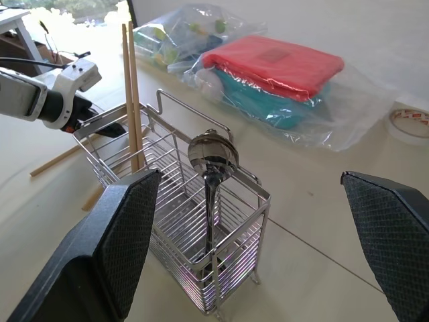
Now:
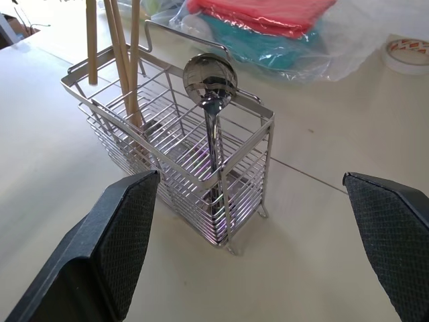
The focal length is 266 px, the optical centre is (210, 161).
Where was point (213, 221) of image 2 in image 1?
[202, 293]
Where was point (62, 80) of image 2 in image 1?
[74, 133]
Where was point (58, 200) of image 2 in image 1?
[55, 242]
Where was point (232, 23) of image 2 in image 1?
[243, 81]
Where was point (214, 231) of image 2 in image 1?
[202, 301]
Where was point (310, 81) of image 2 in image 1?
[313, 143]
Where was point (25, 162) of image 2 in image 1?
[30, 197]
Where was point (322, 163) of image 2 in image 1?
[319, 231]
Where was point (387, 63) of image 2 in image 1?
[390, 132]
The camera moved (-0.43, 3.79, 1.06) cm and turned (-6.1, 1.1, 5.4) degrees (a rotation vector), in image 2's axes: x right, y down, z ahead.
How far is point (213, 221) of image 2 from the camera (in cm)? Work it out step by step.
Match in image 1: (202, 293)
Lens distortion: small
Without the rotation = (202, 293) rotated by (6.1, -1.1, -5.4) degrees = (208, 260)
Parallax in y = 260 − 221 = 39 px
Pixels from centre = 260 − 161 = 99 px
Depth = (focal length × move down − pixels from centre × move ahead) / parallax = (266 × 3.79 − 99 × 1.06) / 39 = (1008.14 − 104.94) / 39 = 903.2 / 39 = 23.2 cm
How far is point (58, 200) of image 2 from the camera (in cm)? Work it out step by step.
Match in image 1: (55, 242)
Lens distortion: small
Without the rotation = (55, 242) rotated by (6.1, -1.1, -5.4) degrees = (60, 227)
Parallax in y = 227 − 200 = 27 px
Pixels from centre = 227 − 161 = 66 px
Depth = (focal length × move down − pixels from centre × move ahead) / parallax = (266 × 3.79 − 66 × 1.06) / 27 = (1008.14 − 69.96) / 27 = 938.18 / 27 = 34.7 cm
